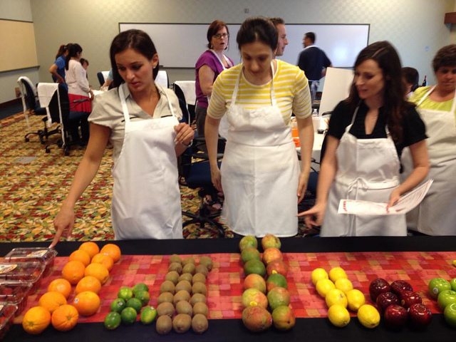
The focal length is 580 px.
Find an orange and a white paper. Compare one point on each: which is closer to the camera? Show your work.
Orange: pixel (52, 301), depth ≈ 158.7 cm
White paper: pixel (381, 207), depth ≈ 183.5 cm
Compare the depths: 158.7 < 183.5
Closer to the camera: orange
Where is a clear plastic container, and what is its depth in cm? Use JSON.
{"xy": [33, 256], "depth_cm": 177.1}
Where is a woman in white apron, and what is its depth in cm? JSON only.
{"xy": [261, 135], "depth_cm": 225.4}
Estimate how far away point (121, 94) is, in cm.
203.9
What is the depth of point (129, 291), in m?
1.625
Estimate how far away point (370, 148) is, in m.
2.087
